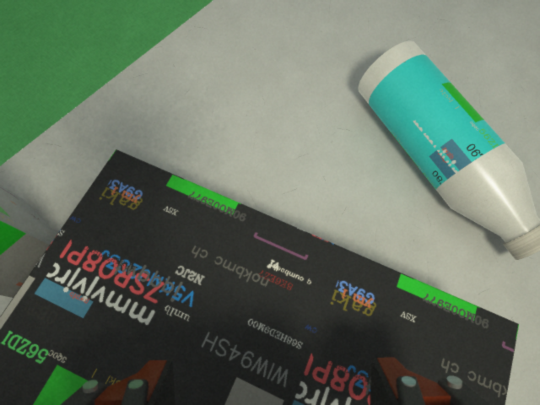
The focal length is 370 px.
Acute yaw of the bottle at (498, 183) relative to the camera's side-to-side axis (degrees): 60°
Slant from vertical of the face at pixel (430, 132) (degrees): 41°
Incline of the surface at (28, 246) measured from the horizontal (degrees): 90°
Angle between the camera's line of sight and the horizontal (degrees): 69°
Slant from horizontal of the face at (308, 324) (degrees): 0°
